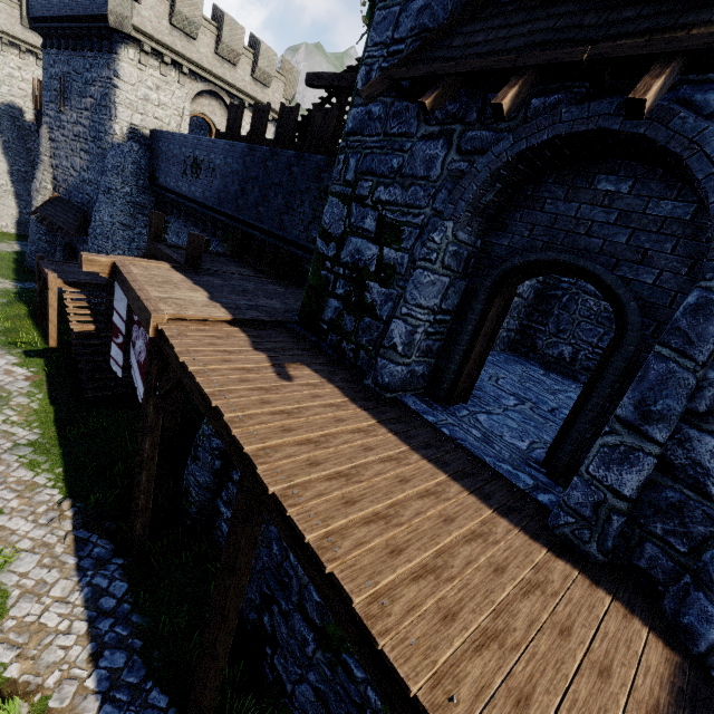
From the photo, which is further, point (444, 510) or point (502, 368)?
point (502, 368)

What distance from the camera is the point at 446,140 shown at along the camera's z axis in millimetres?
5309

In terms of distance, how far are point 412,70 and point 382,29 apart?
90.4 inches

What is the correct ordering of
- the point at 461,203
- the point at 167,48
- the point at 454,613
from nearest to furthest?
the point at 454,613 < the point at 461,203 < the point at 167,48

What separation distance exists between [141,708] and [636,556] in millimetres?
7953

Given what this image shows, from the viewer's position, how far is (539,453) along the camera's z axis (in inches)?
225

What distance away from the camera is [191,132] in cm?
2709

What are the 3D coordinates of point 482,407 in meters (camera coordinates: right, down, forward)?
(2.40, 0.97, 6.83)

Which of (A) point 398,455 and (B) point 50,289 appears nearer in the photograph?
(A) point 398,455

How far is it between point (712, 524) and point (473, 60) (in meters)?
5.47

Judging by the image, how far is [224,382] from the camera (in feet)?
16.5

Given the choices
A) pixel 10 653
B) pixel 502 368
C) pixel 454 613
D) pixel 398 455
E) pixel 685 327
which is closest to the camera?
pixel 454 613

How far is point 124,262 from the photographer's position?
335 inches

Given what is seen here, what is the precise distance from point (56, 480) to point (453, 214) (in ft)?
37.9

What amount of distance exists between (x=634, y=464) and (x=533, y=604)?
1.71m

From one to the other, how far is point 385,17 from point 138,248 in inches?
758

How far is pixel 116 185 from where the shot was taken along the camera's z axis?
18.7 m

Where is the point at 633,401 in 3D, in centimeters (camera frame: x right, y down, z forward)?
(277, 44, 359)

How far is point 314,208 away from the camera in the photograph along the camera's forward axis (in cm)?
1082

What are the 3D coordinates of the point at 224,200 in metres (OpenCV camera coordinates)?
(-5.31, -6.29, 14.34)

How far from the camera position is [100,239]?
1923 cm

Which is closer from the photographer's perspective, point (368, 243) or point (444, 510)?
point (444, 510)

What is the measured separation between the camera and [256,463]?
3709 mm
